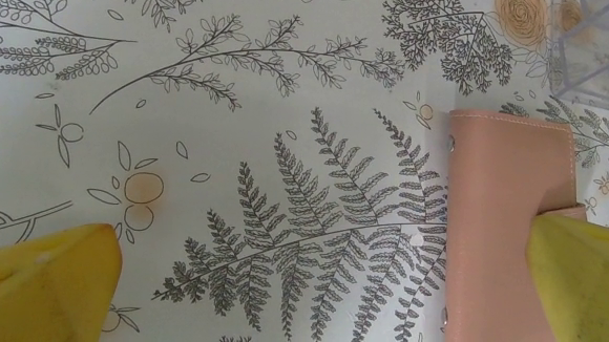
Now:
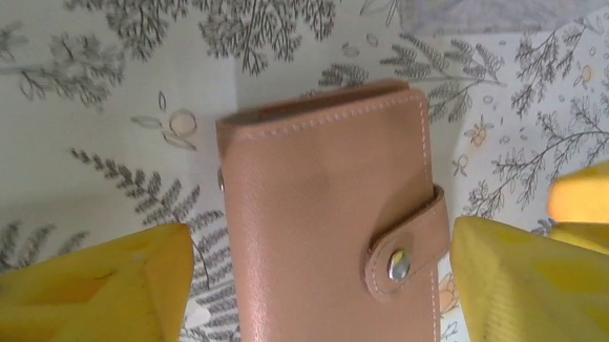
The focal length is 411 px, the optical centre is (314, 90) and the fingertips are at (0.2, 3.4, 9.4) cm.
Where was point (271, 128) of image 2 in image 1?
[489, 114]
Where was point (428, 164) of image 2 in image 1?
[574, 179]
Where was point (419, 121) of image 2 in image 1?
[568, 146]
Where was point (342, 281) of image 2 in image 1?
[519, 230]
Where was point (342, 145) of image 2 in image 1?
[524, 140]
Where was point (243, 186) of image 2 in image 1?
[471, 143]
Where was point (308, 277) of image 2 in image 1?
[500, 217]
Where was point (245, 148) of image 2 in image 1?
[474, 121]
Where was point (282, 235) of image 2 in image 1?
[489, 182]
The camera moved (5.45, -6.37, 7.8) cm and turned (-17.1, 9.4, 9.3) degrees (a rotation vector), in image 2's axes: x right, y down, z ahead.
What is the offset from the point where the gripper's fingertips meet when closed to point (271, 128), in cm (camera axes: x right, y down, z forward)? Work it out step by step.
Same point in image 1: (489, 114)
Lens distortion: small
Corrected for the turn = (489, 114) rotated by (17.1, -9.4, -9.3) degrees = (410, -31)
Parallax in y = -31 − 128 = -159 px
Pixels from centre = -31 − 90 = -121 px
Depth = (focal length × move down − pixels from centre × move ahead) / parallax = (411 × (-6.37) − (-121) × 7.8) / (-159) = (-2618.07 − (-943.8)) / (-159) = -1674.27 / (-159) = 10.5 cm
Right of the camera = (x − centre x) × depth / focal length = (271 − 314) × 10.5 / 411 = -1.1 cm
Down from the camera = (y − centre y) × depth / focal length = (128 − 90) × 10.5 / 411 = 1.0 cm
From the fingertips = (right, down, depth) − fingertips = (-1.1, 1.0, 10.5) − (0.2, 3.4, 9.4) = (-1.3, -2.4, 1.1) cm
Would closing now pinch that exact spot? no
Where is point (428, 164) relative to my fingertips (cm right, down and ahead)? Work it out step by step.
Same point in image 1: (574, 179)
Lens distortion: small
Corrected for the turn = (574, 179) rotated by (17.1, -9.4, -9.3) degrees = (487, 19)
Parallax in y = 19 − 164 = -145 px
Pixels from centre = 19 − 90 = -71 px
Depth = (focal length × move down − pixels from centre × move ahead) / parallax = (411 × (-6.37) − (-71) × 7.8) / (-145) = (-2618.07 − (-553.8)) / (-145) = -2064.27 / (-145) = 14.2 cm
Right of the camera = (x − centre x) × depth / focal length = (428 − 314) × 14.2 / 411 = 3.9 cm
Down from the camera = (y − centre y) × depth / focal length = (164 − 90) × 14.2 / 411 = 2.6 cm
From the fingertips = (right, down, depth) − fingertips = (3.9, 2.6, 14.2) − (0.2, 3.4, 9.4) = (3.7, -0.8, 4.8) cm
Would closing now pinch that exact spot? no
